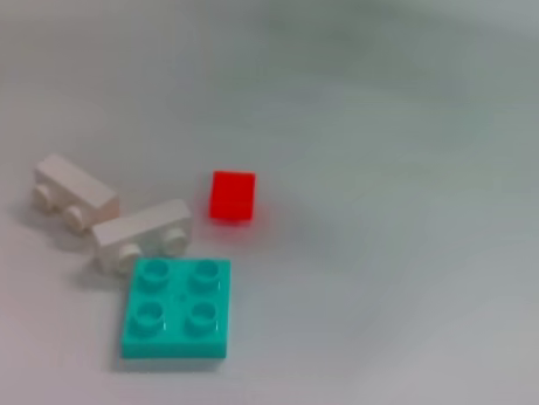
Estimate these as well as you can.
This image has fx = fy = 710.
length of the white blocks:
3 cm
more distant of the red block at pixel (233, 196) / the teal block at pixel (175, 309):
the red block
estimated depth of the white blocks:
25 cm
